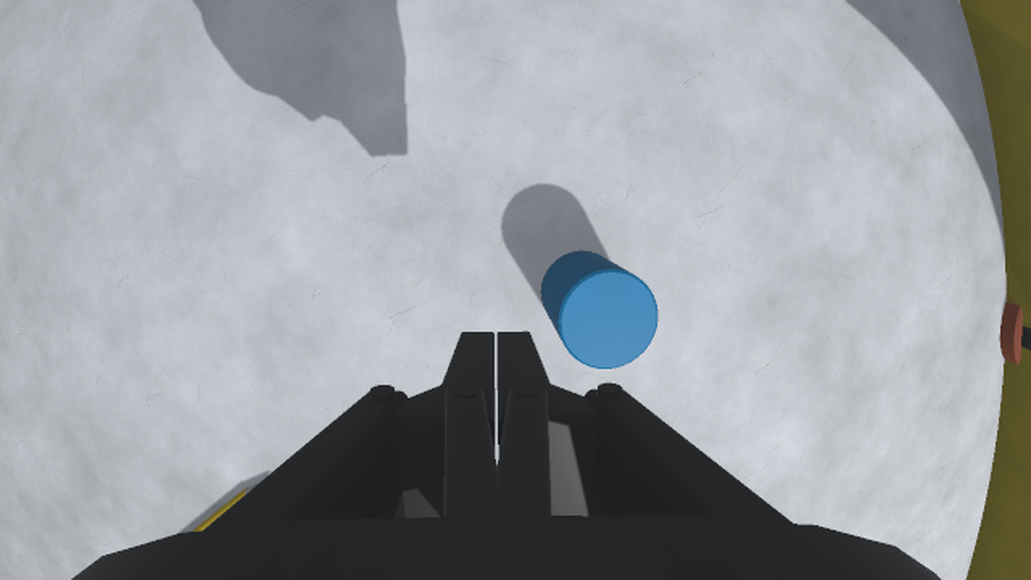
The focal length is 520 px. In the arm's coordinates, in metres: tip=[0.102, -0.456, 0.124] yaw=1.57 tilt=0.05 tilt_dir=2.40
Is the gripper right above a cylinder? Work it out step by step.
Cylinder: at (598, 310)
Spot straight below the gripper: (486, 280)
Gap right in the picture ≈ 0.044 m
Gap up in the picture ≈ -0.001 m
Picture right, in the arm's axes = (cos(yaw), sin(yaw)) = (cos(1.57), sin(1.57)) = (0.001, 1.000)
Picture up, in the arm's axes = (-sin(yaw), cos(yaw)) = (-1.000, 0.001)
Move = gap right * picture right + gap up * picture up = 0.044 * (0.001, 1.000) + (-0.001) * (-1.000, 0.001) = (0.001, 0.044) m
New position = tip + move = (0.102, -0.456) + (0.001, 0.044) = (0.103, -0.412) m
Distance to move = sqrt(0.001^2 + 0.044^2) = 0.044 m
Lined up (within 0.02 m)? 0.044 >= 0.02, so no
